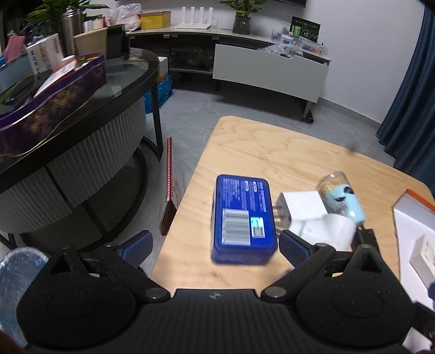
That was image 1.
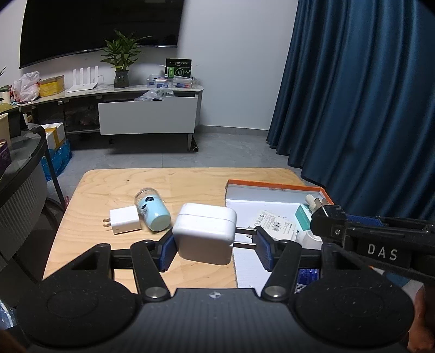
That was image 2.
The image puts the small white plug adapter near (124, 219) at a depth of 29.8 cm.
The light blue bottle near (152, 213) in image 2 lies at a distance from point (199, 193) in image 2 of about 13.9 cm.
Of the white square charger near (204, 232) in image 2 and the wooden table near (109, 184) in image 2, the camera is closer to the white square charger.
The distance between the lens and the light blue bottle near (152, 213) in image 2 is 30.2 cm.
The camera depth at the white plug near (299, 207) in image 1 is 20.3 cm.
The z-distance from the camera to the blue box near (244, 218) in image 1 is 18.1 cm.
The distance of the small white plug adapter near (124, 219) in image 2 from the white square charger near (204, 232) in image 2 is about 22.9 cm.
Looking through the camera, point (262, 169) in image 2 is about 55.1 cm away.
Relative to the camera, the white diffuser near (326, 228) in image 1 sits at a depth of 16.5 cm.
